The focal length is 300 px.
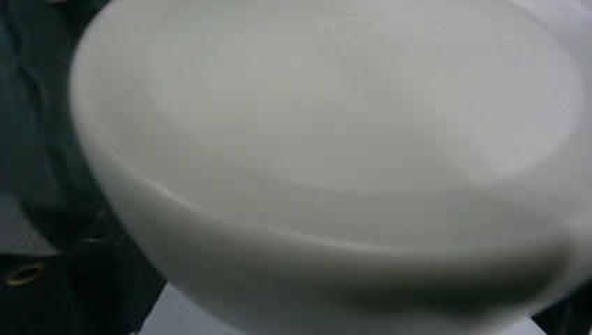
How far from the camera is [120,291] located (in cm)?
6.2

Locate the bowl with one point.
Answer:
(334, 161)
